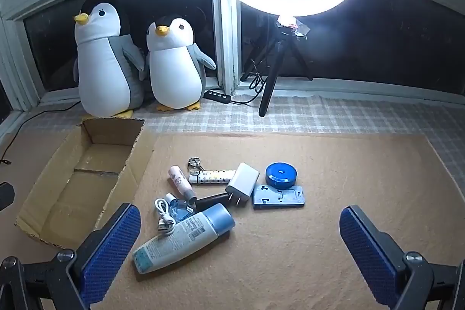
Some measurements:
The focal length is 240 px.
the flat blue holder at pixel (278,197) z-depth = 13.5 inches
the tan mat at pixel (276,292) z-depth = 9.4 inches
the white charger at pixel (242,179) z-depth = 13.5 inches
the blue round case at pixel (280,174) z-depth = 14.3 inches
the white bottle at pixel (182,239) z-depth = 10.7 inches
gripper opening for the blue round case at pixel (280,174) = 2.0 inches
